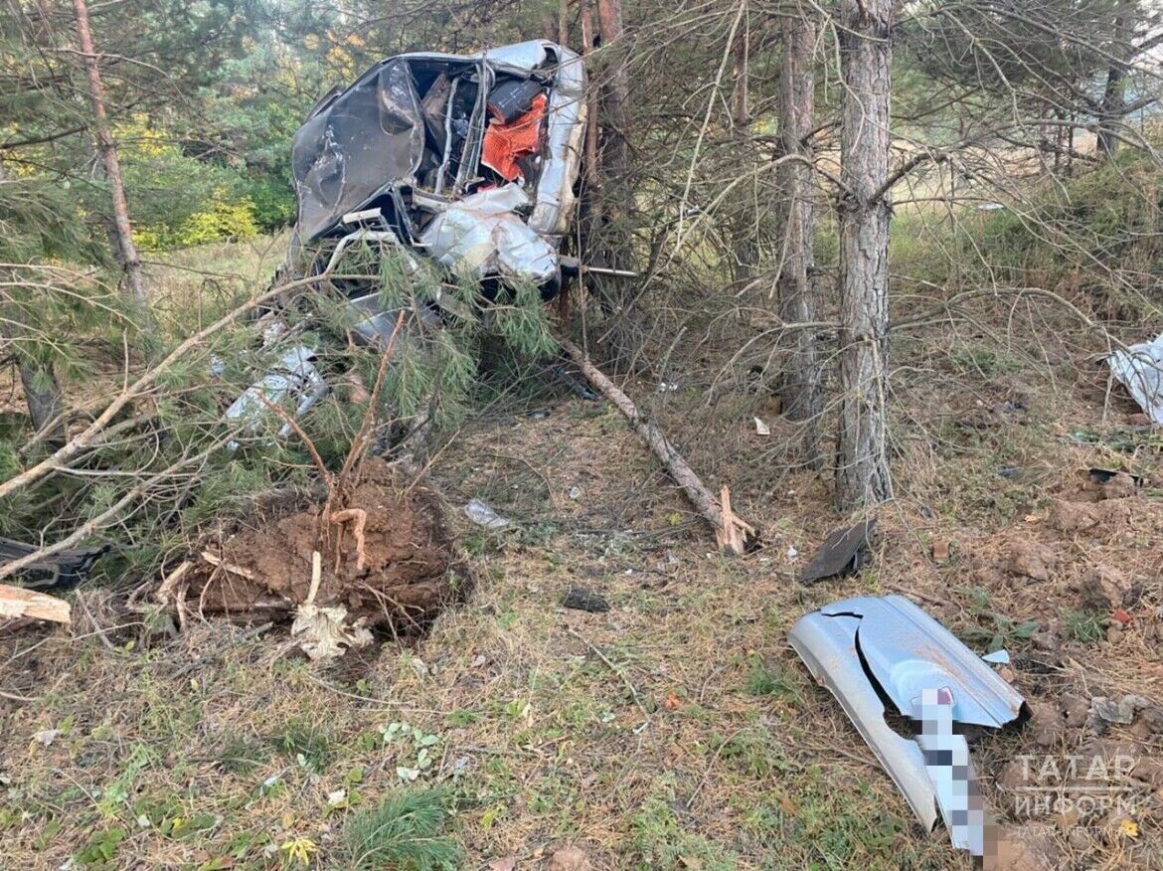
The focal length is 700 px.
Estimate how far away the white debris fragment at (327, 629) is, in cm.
334.2
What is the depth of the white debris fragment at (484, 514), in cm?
456.6
